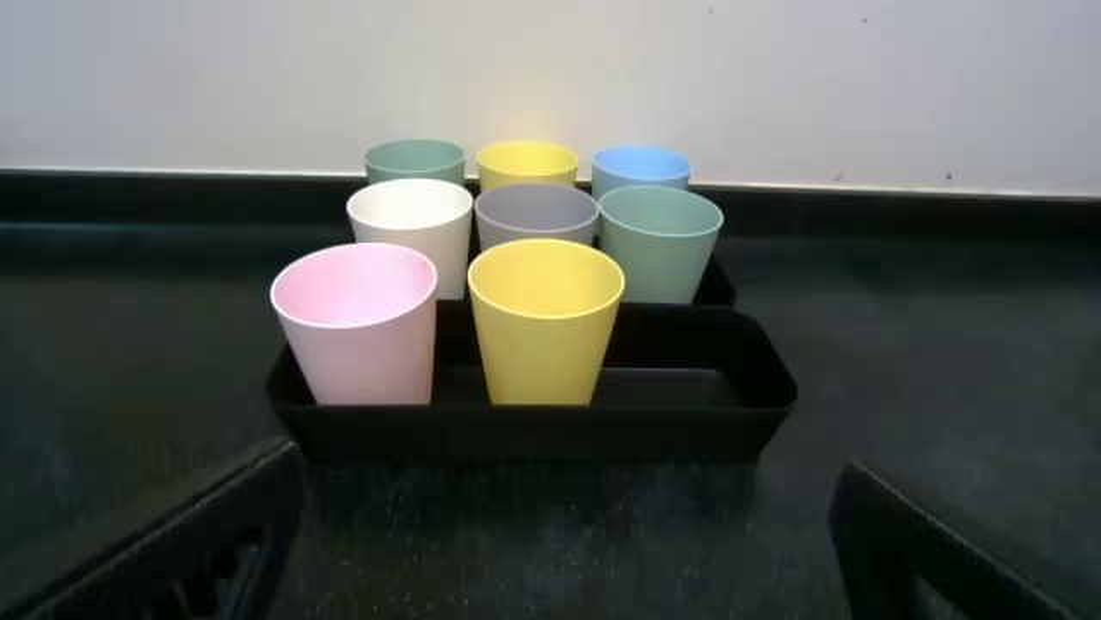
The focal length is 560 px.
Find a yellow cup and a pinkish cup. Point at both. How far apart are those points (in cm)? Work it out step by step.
Yellow cup: at (544, 281), depth ≈ 30.4 cm
Pinkish cup: at (353, 293), depth ≈ 29.8 cm
Gap across the image ≈ 10.2 cm
Depth gap = 30.4 - 29.8 = 0.6 cm
Straight-line distance = sqrt(gap across the image^2 + depth gap^2) = sqrt(10.2^2 + 0.6^2) = 10.2 cm
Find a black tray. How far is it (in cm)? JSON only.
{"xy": [666, 379], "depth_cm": 34.8}
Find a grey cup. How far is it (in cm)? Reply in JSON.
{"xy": [541, 209], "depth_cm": 38.1}
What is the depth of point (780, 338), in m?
0.391
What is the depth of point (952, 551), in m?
0.069
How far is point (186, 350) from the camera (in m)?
0.363
